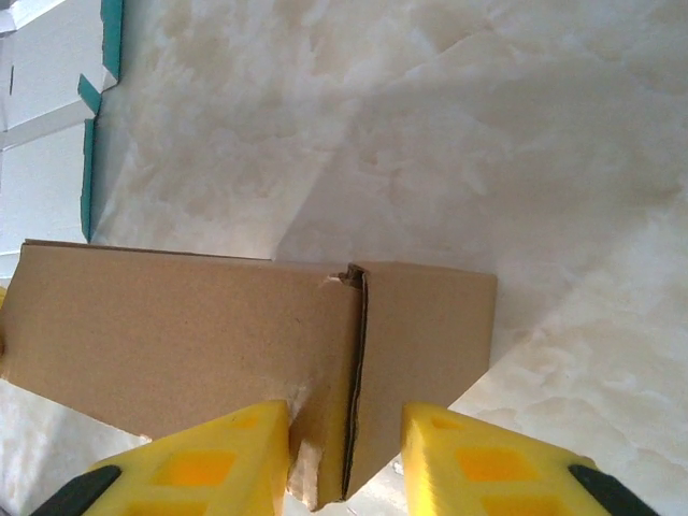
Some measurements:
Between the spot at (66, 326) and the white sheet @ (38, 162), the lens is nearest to the spot at (66, 326).
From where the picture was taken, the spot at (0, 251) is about 50 cm away.
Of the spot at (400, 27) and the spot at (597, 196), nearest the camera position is the spot at (597, 196).
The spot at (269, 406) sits 9 cm from the camera.
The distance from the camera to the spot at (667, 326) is 18 cm.
